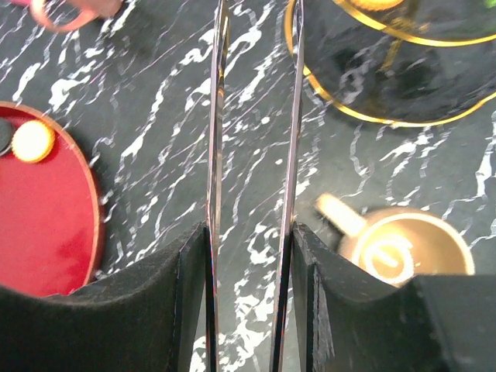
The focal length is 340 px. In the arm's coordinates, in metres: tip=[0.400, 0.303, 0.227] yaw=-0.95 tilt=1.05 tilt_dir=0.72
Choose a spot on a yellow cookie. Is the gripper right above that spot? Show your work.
Yellow cookie: pixel (33, 139)
Where the gripper would land: (288, 239)
Error right in the picture: about -0.294 m
Error up in the picture: about 0.115 m
Picture right, in the arm's axes = (cos(yaw), sin(yaw)) = (cos(-0.95), sin(-0.95)) = (0.582, -0.813)
Picture up, in the arm's axes = (-sin(yaw), cos(yaw)) = (0.813, 0.582)
Move = error right * picture right + error up * picture up = -0.294 * (0.582, -0.813) + 0.115 * (0.813, 0.582) = (-0.078, 0.306) m
Target = tip + move = (0.400, 0.303) + (-0.078, 0.306) = (0.322, 0.609) m
Length of the move = sqrt((-0.078)^2 + 0.306^2) = 0.316 m
Lined up (within 0.02 m)? 0.316 >= 0.02, so no
